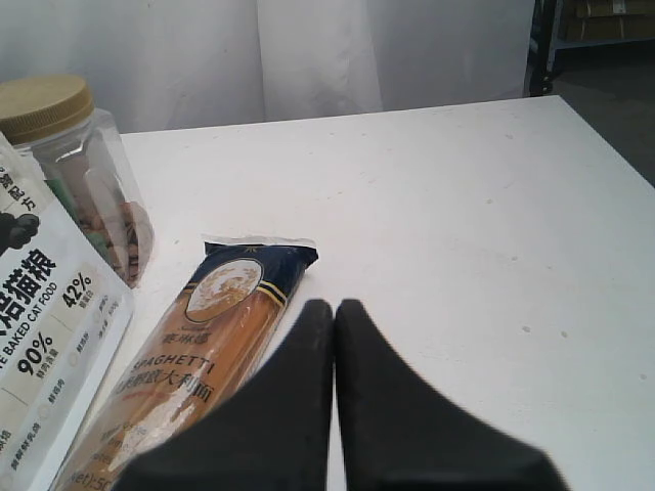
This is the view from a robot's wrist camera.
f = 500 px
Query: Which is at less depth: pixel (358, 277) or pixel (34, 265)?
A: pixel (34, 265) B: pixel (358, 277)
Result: A
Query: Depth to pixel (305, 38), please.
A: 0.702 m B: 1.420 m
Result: A
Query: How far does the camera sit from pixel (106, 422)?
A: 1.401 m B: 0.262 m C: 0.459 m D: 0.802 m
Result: B
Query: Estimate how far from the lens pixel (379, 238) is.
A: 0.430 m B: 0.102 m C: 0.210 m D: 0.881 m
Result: A
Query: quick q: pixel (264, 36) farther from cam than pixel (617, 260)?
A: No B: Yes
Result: B
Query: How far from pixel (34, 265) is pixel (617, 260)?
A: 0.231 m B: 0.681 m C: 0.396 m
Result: C
